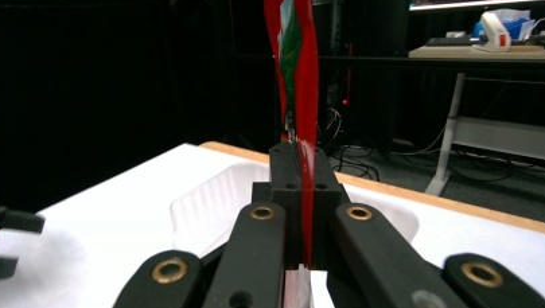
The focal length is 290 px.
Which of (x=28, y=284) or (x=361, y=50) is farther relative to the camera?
(x=361, y=50)

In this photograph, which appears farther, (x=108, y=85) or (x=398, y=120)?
(x=398, y=120)

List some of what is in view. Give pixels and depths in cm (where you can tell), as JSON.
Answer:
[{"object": "tray", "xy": [213, 202], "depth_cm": 37.6}, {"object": "pouch", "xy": [296, 69]}]

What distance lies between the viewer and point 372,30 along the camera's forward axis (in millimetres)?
1675

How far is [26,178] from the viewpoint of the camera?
0.989 metres

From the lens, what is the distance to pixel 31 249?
1.360 ft

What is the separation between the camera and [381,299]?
0.170 feet

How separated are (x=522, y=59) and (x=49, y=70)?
4.901 feet

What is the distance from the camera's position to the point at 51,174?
3.452 ft

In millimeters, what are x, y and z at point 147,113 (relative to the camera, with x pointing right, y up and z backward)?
(-579, 187, -1343)

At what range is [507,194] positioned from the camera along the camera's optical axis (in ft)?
4.961

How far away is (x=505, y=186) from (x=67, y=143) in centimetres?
208.5

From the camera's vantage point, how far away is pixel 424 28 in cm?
160.1

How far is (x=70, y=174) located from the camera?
1.109 meters

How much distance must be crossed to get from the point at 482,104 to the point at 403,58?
95.0cm

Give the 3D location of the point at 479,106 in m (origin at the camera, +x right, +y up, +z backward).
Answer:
(1.163, 0.264, -1.648)

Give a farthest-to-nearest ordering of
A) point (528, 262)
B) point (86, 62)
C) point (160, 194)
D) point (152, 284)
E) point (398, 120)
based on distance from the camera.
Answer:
point (398, 120), point (86, 62), point (160, 194), point (528, 262), point (152, 284)

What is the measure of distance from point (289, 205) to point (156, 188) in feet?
1.666
